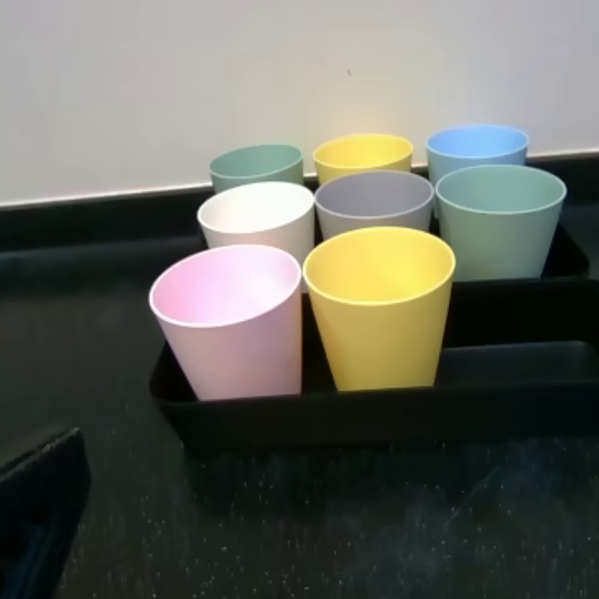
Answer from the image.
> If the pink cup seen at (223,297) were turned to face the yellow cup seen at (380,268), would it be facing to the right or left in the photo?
Right
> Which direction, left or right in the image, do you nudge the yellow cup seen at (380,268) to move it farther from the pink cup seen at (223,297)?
Right
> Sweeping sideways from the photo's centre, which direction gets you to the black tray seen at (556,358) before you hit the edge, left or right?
Right
